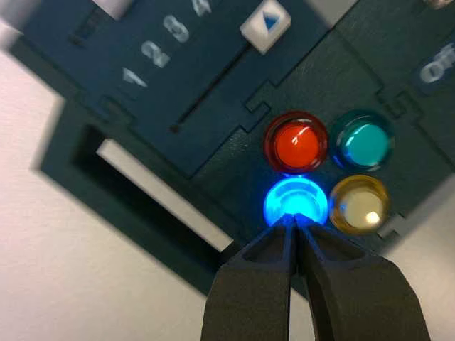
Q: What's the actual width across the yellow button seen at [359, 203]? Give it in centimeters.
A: Approx. 2.8 cm
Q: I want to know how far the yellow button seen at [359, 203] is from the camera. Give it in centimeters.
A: Approx. 15.6 cm
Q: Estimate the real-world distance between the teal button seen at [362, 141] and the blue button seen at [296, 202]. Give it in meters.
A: Approx. 0.044 m
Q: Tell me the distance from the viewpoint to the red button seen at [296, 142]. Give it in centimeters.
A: Approx. 14.4 cm
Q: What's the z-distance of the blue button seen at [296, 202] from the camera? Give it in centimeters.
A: Approx. 15.2 cm
